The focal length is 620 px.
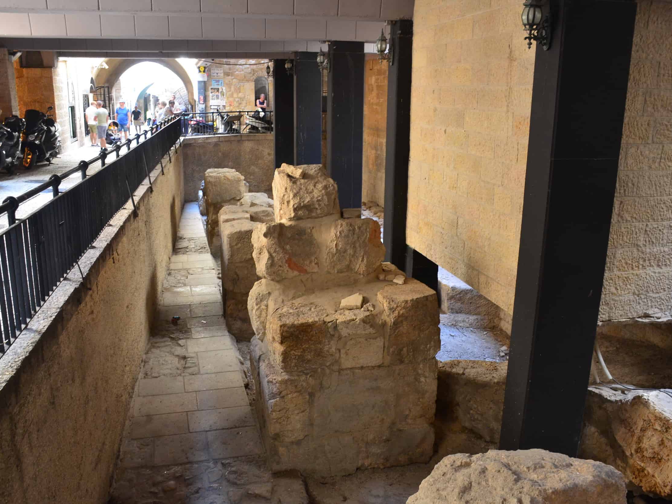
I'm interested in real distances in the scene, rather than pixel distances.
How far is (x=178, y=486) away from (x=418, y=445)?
186 centimetres

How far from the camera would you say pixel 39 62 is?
1632cm

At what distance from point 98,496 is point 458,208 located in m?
3.39

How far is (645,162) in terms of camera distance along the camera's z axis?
3.92 metres

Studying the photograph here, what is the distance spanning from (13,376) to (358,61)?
6838 mm

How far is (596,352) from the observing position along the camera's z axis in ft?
15.5

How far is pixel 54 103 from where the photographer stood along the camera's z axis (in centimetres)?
1668

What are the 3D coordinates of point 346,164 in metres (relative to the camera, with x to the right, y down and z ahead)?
(0.15, -1.24, 8.81)

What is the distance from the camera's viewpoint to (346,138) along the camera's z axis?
28.6 feet

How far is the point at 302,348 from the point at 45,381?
1.82 meters

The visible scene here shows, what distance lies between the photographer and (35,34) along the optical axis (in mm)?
7815

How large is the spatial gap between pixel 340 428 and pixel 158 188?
665cm

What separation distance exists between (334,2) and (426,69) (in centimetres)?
126

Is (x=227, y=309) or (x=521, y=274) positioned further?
(x=227, y=309)

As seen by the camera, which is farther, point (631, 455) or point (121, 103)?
point (121, 103)

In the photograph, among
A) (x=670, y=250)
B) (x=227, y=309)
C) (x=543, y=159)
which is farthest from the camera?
(x=227, y=309)

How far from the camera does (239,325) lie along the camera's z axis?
317 inches

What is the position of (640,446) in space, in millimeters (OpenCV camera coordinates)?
(2021, 1294, 4123)

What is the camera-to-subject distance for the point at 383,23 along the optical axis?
7.57 metres

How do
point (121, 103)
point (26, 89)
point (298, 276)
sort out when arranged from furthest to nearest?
point (121, 103)
point (26, 89)
point (298, 276)

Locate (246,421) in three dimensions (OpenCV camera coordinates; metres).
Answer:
(-0.81, 1.55, 5.70)

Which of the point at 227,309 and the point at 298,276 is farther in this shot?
the point at 227,309

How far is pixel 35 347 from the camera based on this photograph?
9.73 ft
